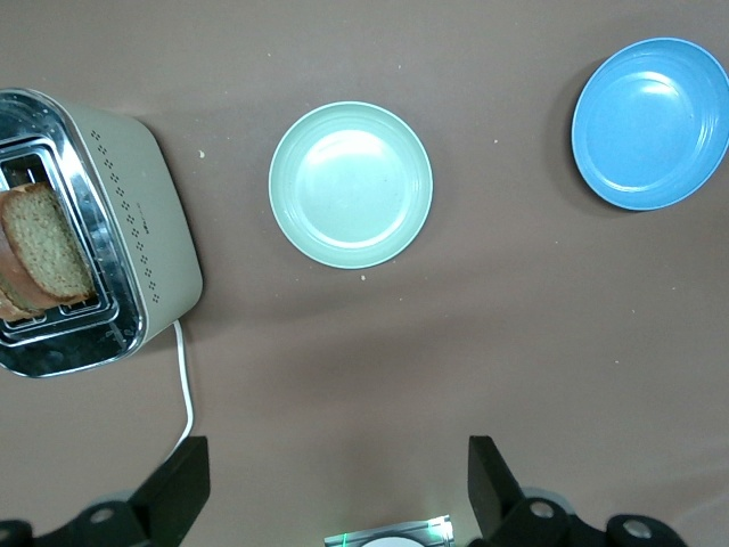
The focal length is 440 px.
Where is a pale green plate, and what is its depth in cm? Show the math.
Location: (350, 177)
Edge pixels: (292, 126), (409, 243)
Size in pixels = sqrt((409 - 292)^2 + (243 - 126)^2) = 165 px
Real size ≈ 19.8 cm
Depth = focal length * real size / size in pixels = 440 * 19.8 / 165 = 52.8 cm
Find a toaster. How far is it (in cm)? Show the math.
Location: (99, 158)
Edge pixels: (101, 111), (101, 365)
Size in pixels = 365 - 111 = 254 px
Real size ≈ 24.6 cm
Depth = focal length * real size / size in pixels = 440 * 24.6 / 254 = 42.6 cm
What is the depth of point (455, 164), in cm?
55.4
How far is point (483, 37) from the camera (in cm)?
52.3
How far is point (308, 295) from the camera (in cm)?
58.7
